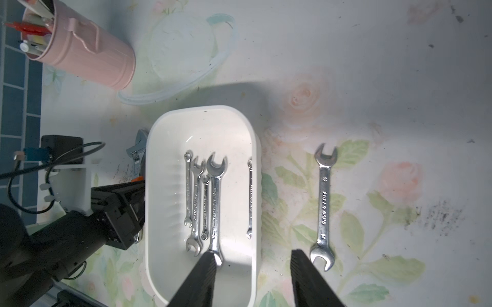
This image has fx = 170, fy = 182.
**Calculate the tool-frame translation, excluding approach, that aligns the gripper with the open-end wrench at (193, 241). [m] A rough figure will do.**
0.09 left and 0.16 down

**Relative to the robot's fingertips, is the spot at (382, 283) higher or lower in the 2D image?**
lower

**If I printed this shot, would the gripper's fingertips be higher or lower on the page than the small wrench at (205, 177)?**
lower

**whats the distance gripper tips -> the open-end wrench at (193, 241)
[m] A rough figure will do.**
0.23

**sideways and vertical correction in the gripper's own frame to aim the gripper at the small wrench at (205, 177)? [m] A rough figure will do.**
0.07 left and 0.07 down

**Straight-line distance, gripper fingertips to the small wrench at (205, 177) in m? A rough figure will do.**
0.21

